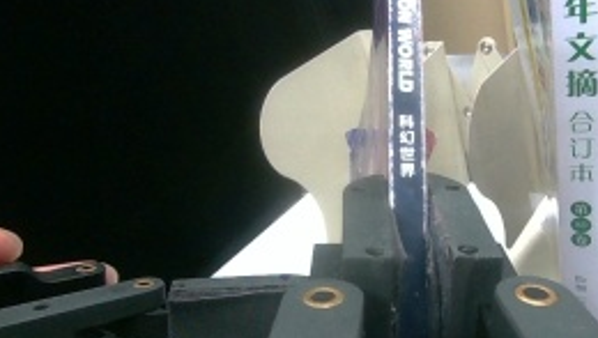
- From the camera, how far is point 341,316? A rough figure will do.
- 0.07 metres
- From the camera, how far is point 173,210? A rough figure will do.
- 1.36 metres
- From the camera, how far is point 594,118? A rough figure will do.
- 0.15 metres
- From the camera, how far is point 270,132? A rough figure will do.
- 0.37 metres
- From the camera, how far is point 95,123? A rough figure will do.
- 1.19 metres
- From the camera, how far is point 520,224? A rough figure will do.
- 0.36 metres
